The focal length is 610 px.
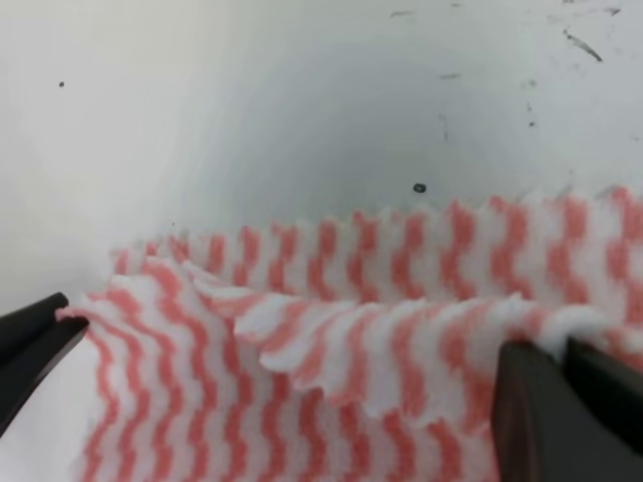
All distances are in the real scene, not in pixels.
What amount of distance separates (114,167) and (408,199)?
0.125m

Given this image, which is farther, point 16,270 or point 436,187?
point 16,270

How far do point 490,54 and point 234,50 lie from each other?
0.310 ft

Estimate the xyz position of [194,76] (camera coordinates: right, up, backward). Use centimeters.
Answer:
(-4.5, 7.0, -23.6)

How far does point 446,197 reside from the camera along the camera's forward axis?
0.609 feet

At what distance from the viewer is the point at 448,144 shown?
188mm

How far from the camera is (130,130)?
24.7 cm

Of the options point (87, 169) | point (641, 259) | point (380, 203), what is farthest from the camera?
point (87, 169)

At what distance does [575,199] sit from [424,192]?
4.3 cm

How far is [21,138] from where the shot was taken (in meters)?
0.275

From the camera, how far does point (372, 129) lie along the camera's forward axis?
0.200 m

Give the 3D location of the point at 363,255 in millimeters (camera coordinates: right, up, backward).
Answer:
(17, 1, -194)

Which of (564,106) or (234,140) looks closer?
(564,106)

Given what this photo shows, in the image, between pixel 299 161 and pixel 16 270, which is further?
pixel 16 270

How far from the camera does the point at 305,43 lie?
0.215m

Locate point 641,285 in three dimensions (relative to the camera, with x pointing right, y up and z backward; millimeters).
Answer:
(85, -7, -159)

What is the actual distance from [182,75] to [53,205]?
0.079 metres

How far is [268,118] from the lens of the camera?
0.716 feet

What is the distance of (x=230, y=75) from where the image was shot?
0.748ft

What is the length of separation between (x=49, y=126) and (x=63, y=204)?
3.8 cm

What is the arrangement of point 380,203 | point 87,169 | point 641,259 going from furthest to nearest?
point 87,169
point 380,203
point 641,259

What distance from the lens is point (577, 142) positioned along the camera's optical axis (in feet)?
0.562
